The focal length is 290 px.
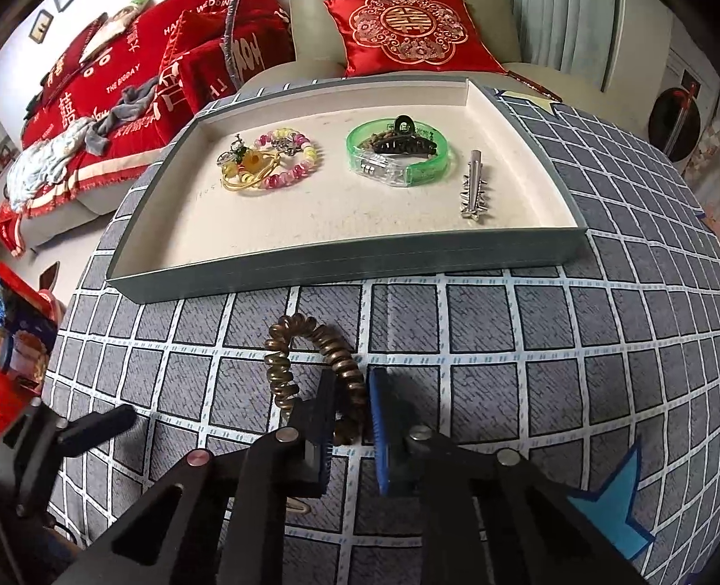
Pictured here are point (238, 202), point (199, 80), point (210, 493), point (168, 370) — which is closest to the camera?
point (210, 493)

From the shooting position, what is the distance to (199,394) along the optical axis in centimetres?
13.2

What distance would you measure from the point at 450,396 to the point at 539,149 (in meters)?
0.170

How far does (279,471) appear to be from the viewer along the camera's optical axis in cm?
6.3

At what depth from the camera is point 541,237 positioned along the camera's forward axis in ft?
0.406

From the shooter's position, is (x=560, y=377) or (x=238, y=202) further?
(x=238, y=202)

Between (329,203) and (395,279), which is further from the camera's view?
(329,203)

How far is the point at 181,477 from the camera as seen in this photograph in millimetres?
53

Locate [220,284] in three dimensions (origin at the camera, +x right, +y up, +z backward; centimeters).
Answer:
(-7.7, 0.5, -14.9)

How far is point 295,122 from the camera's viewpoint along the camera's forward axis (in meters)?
0.250

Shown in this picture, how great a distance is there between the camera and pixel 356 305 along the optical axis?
0.149 m

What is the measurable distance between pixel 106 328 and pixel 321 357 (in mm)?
183

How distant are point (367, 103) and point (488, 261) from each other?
21.2 centimetres

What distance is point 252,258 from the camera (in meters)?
0.129

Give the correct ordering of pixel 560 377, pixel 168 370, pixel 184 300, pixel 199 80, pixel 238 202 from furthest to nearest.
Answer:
pixel 199 80 → pixel 238 202 → pixel 184 300 → pixel 168 370 → pixel 560 377

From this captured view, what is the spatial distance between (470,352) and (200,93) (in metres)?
0.850

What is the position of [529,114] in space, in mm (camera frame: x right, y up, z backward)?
(196, 207, -246)

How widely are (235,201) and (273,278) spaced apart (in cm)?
9.2

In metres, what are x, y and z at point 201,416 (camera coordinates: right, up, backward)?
(-0.083, -0.064, -0.126)

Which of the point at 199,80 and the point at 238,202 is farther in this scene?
the point at 199,80

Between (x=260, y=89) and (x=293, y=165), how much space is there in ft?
0.812

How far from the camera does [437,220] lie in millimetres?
168

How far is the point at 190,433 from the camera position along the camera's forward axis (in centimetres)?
12.1
